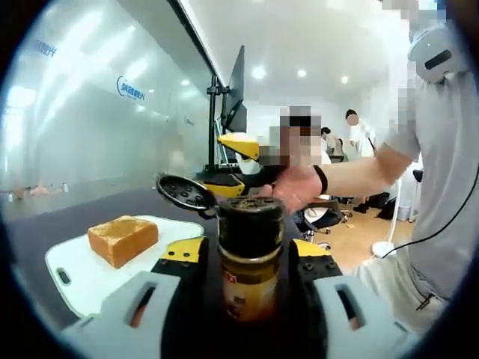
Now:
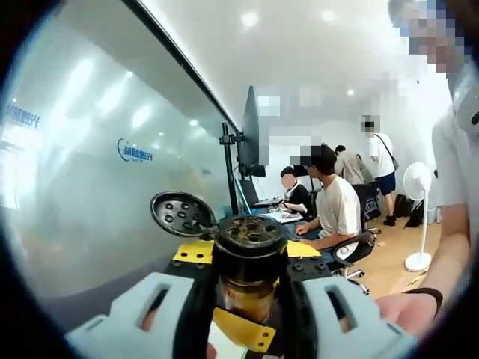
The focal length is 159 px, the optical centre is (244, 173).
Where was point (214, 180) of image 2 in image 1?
[196, 132]
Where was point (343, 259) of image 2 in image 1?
[310, 222]
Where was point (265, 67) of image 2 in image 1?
[263, 38]
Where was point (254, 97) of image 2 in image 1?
[243, 54]
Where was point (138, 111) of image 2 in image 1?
[139, 56]
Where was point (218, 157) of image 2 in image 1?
[202, 111]
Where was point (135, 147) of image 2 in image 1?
[131, 86]
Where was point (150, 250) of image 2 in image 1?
[127, 182]
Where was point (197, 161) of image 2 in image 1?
[183, 111]
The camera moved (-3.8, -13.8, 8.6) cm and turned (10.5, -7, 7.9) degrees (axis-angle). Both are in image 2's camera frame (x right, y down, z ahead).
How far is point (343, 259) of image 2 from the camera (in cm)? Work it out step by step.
Match in image 1: (310, 222)
Lens distortion: too large to triangulate
Depth ≈ 76.8 cm
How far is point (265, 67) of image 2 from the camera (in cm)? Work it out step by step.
Match in image 1: (263, 38)
Lens distortion: too large to triangulate
Depth ≈ 149.0 cm
